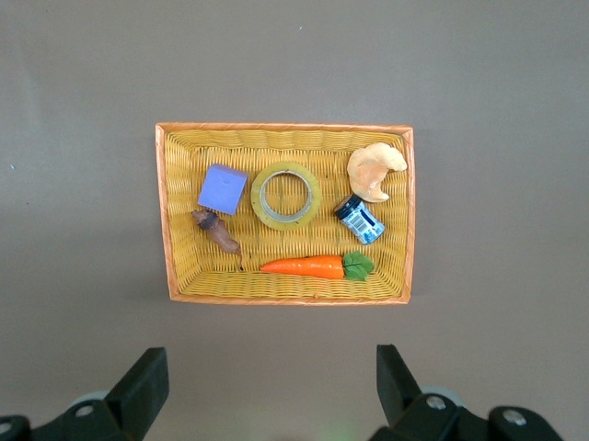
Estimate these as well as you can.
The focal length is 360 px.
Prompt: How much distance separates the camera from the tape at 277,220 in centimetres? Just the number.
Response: 58.3

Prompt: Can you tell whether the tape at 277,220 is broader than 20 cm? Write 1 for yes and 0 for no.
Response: 0

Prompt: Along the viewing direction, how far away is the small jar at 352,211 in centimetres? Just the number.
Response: 57.8

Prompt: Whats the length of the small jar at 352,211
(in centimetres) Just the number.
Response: 8.1

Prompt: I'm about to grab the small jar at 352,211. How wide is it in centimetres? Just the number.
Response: 4.3

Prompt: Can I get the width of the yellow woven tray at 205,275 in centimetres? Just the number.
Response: 39.4

